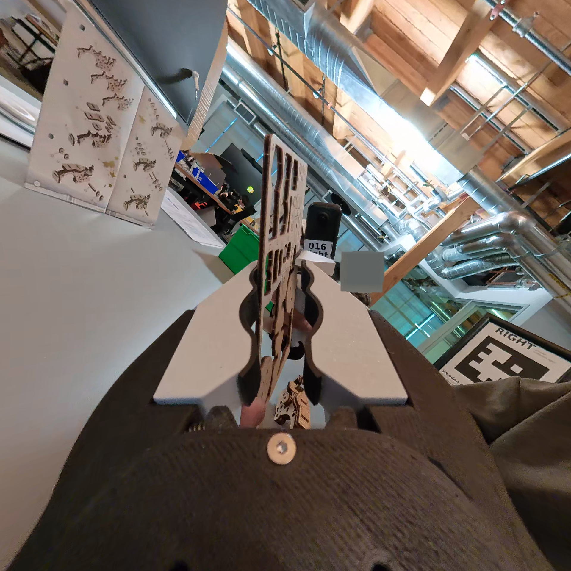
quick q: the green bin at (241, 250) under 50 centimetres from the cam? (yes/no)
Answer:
No
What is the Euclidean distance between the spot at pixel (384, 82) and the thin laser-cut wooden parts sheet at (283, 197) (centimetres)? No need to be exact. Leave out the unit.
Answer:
317
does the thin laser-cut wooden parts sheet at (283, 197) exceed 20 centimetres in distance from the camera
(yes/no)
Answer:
No
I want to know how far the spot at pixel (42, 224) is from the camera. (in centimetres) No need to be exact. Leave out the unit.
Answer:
20
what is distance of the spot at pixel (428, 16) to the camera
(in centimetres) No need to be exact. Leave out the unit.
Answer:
236
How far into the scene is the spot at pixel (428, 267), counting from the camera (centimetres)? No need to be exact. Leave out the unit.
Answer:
417
